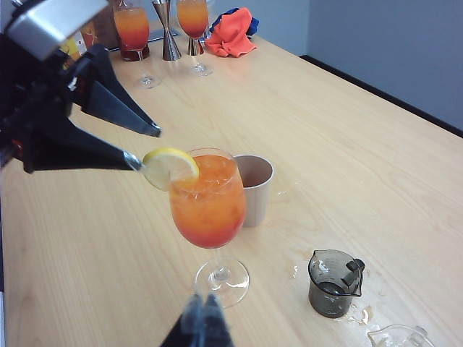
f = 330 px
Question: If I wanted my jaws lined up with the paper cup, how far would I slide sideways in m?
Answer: right: 0.033

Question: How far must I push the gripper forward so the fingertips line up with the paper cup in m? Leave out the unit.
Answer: 0.365

